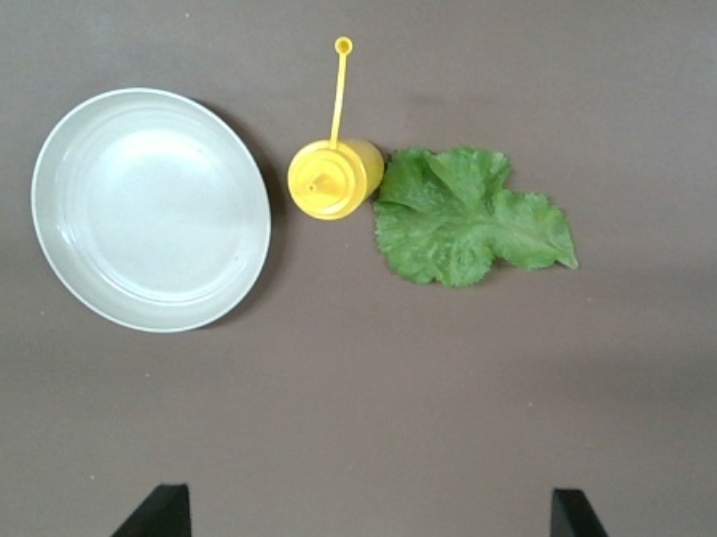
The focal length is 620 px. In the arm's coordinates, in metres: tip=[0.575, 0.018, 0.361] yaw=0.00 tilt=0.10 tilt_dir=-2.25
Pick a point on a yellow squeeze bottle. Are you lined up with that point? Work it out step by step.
Yellow squeeze bottle: pixel (333, 172)
Where the gripper would land: (426, 267)
Offset right in the picture ≈ -0.047 m
Offset up in the picture ≈ 0.082 m
Picture right, in the arm's axes = (cos(yaw), sin(yaw)) = (cos(0.00), sin(0.00)) = (1.000, 0.000)
Picture up, in the arm's axes = (-sin(yaw), cos(yaw)) = (0.000, 1.000)
Move = offset right × picture right + offset up × picture up = -0.047 × (1.000, 0.000) + 0.082 × (0.000, 1.000) = (-0.047, 0.082) m
New position = tip + move = (0.575, 0.018) + (-0.047, 0.082) = (0.528, 0.100) m
Distance to move = √((-0.047)² + 0.082²) = 0.095 m
Lined up (within 0.02 m)? 0.095 ≥ 0.02, so no
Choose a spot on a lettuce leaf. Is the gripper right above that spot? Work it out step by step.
Lettuce leaf: pixel (450, 219)
Where the gripper would land: (426, 267)
Offset right in the picture ≈ 0.019 m
Offset up in the picture ≈ 0.040 m
Picture right, in the arm's axes = (cos(yaw), sin(yaw)) = (cos(0.00), sin(0.00)) = (1.000, 0.000)
Picture up, in the arm's axes = (-sin(yaw), cos(yaw)) = (0.000, 1.000)
Move = offset right × picture right + offset up × picture up = 0.019 × (1.000, 0.000) + 0.040 × (0.000, 1.000) = (0.019, 0.040) m
New position = tip + move = (0.575, 0.018) + (0.019, 0.040) = (0.594, 0.058) m
Distance to move = √(0.019² + 0.040²) = 0.044 m
Lined up (within 0.02 m)? 0.044 ≥ 0.02, so no
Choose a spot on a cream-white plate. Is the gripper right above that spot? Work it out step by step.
Cream-white plate: pixel (148, 195)
Where the gripper would land: (426, 267)
Offset right in the picture ≈ -0.231 m
Offset up in the picture ≈ 0.062 m
Picture right, in the arm's axes = (cos(yaw), sin(yaw)) = (cos(0.00), sin(0.00)) = (1.000, 0.000)
Picture up, in the arm's axes = (-sin(yaw), cos(yaw)) = (0.000, 1.000)
Move = offset right × picture right + offset up × picture up = -0.231 × (1.000, 0.000) + 0.062 × (0.000, 1.000) = (-0.231, 0.062) m
New position = tip + move = (0.575, 0.018) + (-0.231, 0.062) = (0.344, 0.080) m
Distance to move = √((-0.231)² + 0.062²) = 0.239 m
Lined up (within 0.02 m)? 0.239 ≥ 0.02, so no
